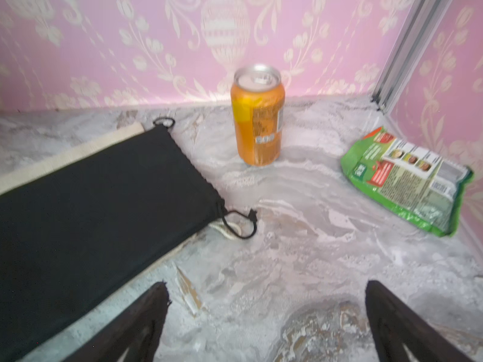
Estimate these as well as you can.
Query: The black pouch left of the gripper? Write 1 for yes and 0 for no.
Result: 1
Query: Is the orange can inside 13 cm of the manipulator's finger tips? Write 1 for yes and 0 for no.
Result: 0
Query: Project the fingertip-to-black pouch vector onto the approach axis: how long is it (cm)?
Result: 13.8
